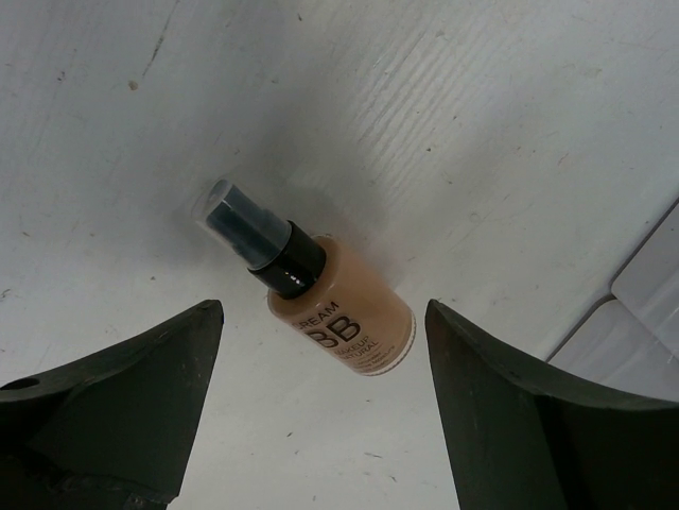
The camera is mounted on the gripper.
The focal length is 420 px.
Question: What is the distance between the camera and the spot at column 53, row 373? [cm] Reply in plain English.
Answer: Close to 8.2 centimetres.

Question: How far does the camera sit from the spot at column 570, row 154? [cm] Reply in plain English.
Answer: Looks like 16.4 centimetres.

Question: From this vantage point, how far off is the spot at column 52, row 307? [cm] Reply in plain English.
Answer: The depth is 16.2 centimetres.

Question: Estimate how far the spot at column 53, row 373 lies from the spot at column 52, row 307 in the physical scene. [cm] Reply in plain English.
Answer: Somewhere around 9.8 centimetres.

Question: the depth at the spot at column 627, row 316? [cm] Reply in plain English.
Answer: Maybe 20.6 centimetres.

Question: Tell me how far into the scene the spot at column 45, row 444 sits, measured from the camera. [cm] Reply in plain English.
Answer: The depth is 6.1 centimetres.

